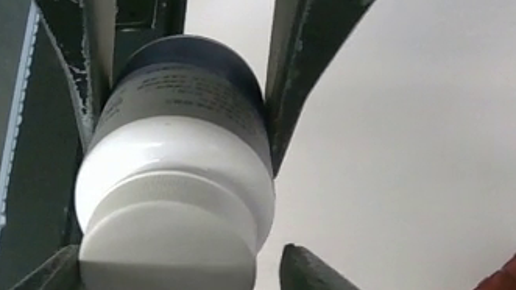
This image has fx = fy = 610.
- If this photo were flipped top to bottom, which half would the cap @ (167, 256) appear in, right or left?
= left
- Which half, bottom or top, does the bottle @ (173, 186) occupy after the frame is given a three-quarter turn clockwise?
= bottom
